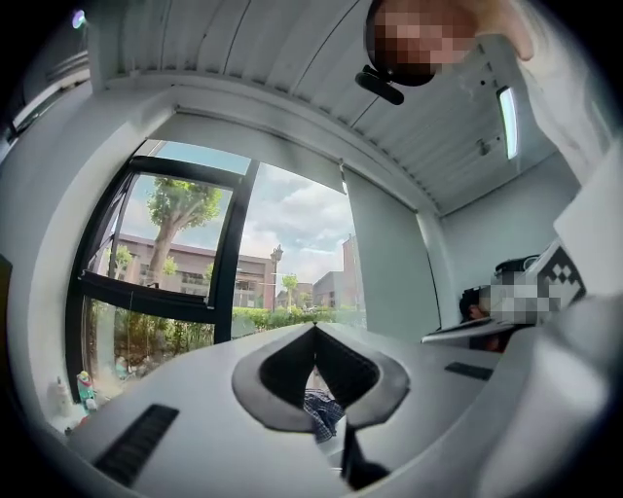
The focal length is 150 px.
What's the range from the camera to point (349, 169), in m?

Approx. 1.535 metres

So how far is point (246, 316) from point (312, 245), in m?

Approx. 0.582 metres

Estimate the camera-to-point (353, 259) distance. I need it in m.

Approx. 1.110 metres

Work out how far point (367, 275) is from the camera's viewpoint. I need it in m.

Approx. 1.067 metres

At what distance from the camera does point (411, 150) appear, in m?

Approx. 1.535 metres

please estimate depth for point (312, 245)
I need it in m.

Approx. 0.976 metres

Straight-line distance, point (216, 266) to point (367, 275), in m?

Approx. 0.990 metres

